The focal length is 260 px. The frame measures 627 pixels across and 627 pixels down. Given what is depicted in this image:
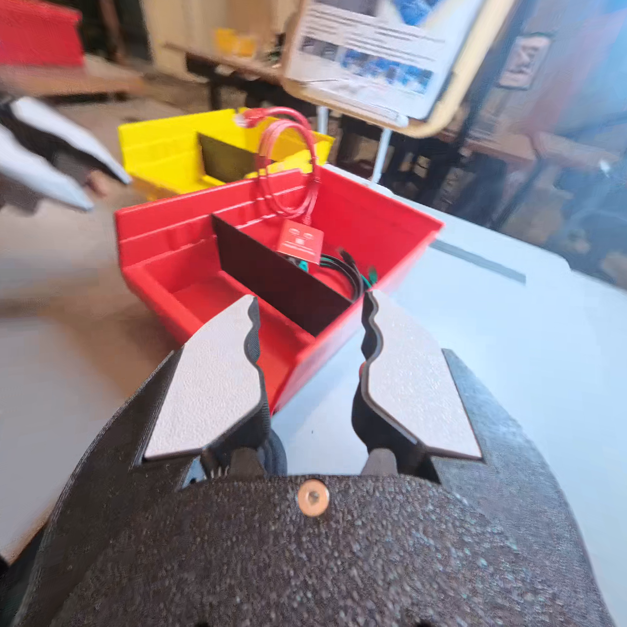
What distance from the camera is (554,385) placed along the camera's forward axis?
312mm

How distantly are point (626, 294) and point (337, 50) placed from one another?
73.7 centimetres

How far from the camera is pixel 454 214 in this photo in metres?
1.681

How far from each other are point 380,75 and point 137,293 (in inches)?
20.57

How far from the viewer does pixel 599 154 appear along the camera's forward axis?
4.880ft

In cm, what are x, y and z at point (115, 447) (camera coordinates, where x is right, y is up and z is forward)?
(-4.6, -3.1, 6.2)

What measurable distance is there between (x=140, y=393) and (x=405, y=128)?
0.564 meters

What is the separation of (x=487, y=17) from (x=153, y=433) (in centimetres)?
63.3

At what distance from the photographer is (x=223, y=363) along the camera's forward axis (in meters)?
0.085

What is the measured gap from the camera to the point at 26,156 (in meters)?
0.199

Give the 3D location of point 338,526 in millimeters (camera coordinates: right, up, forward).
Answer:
(4, -37, 46)

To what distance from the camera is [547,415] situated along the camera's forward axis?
0.282 metres

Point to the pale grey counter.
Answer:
(522,353)

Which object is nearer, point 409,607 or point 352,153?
point 409,607

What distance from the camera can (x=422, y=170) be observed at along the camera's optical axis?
244.8 cm

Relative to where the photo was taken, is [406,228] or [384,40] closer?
[406,228]

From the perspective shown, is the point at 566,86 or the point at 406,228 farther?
the point at 566,86

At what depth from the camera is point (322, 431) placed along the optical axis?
0.759 ft

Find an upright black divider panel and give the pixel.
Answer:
(271,275)
